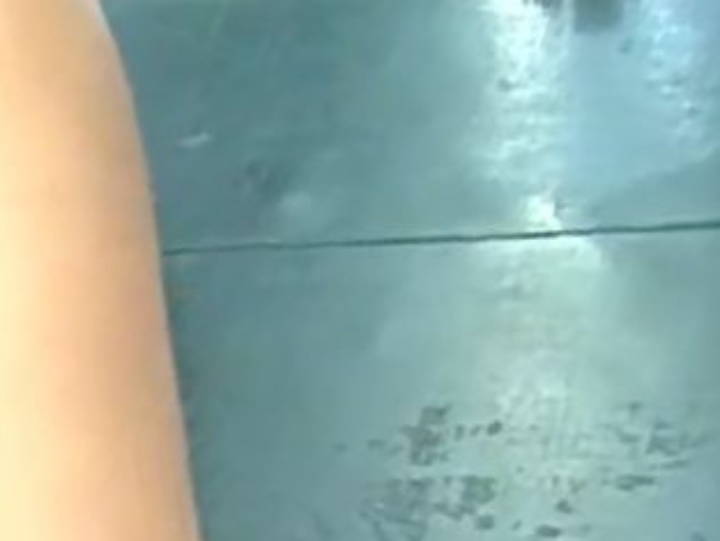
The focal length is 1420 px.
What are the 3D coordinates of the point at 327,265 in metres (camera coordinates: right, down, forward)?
(-0.006, -0.001, 0.256)

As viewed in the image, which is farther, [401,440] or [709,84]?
[709,84]

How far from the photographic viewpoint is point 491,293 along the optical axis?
24.1 centimetres

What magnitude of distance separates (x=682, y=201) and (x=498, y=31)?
0.08m

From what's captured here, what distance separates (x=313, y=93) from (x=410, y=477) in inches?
4.62

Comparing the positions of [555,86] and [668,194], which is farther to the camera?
[555,86]

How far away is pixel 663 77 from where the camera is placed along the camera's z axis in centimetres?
29.3

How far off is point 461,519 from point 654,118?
11.1 cm

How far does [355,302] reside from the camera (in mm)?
243

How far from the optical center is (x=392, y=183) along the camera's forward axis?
0.27 meters

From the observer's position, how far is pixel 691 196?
0.854ft

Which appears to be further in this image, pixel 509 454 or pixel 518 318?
pixel 518 318

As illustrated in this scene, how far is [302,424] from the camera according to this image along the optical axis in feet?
0.72

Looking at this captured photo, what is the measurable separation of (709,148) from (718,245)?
30 mm

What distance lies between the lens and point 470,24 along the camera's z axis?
0.32 meters

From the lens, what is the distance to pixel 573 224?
10.07 inches

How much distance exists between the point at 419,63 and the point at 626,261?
8.0 centimetres

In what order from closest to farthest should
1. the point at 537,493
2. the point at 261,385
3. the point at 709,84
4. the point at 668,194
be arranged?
the point at 537,493, the point at 261,385, the point at 668,194, the point at 709,84

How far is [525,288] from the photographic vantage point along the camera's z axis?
24.4 cm

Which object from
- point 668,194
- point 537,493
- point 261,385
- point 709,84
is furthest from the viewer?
point 709,84

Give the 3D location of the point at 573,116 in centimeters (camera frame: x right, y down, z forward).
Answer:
(4.3, -3.1, 28.4)

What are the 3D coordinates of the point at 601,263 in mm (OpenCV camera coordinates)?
(43, -1, 249)

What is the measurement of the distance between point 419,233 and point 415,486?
63 millimetres
